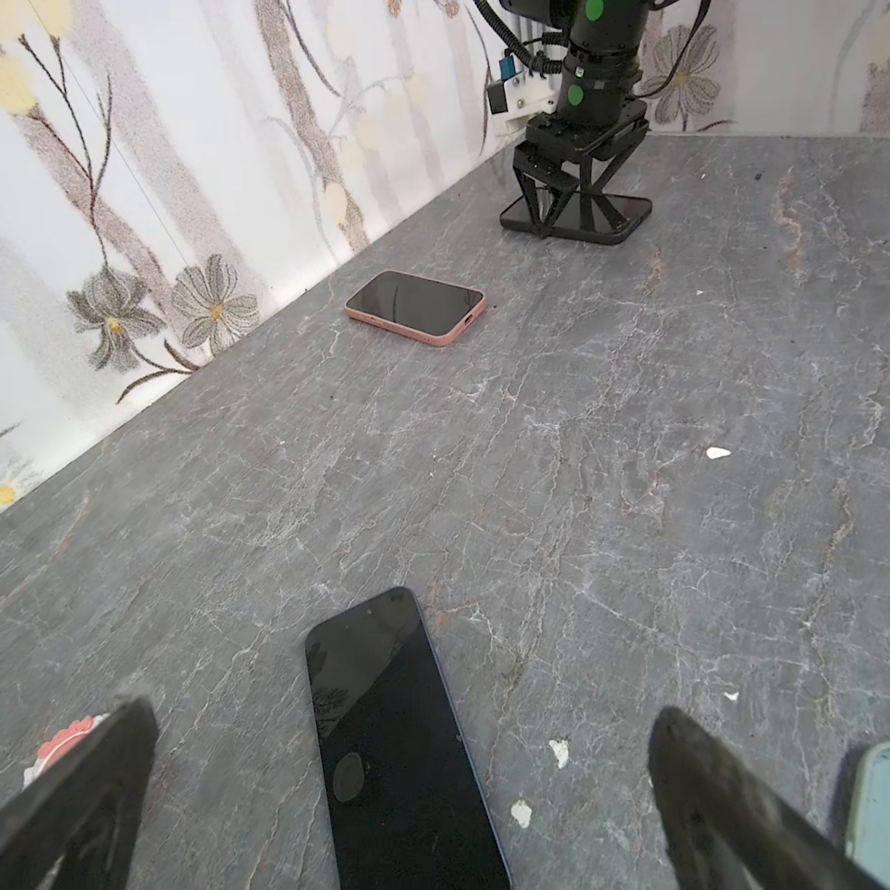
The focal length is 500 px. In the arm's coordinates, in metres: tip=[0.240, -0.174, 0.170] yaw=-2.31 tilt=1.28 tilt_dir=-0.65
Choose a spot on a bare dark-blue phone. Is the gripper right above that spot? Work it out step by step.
Bare dark-blue phone: pixel (404, 794)
Going straight down, the gripper lands at: (507, 865)
Gap right in the picture ≈ -0.043 m
Gap up in the picture ≈ 0.026 m
Picture right, in the arm's axes = (cos(yaw), sin(yaw)) = (cos(-2.31), sin(-2.31)) = (-0.674, -0.739)
Picture up, in the arm's axes = (-sin(yaw), cos(yaw)) = (0.739, -0.674)
Move = gap right × picture right + gap up × picture up = -0.043 × (-0.674, -0.739) + 0.026 × (0.739, -0.674) = (0.048, 0.014) m
Goal = tip + move = (0.240, -0.174) + (0.048, 0.014) = (0.288, -0.160) m
Length of the move = √(0.048² + 0.014²) = 0.050 m
Lined up (within 0.02 m)? 0.050 ≥ 0.02, so no
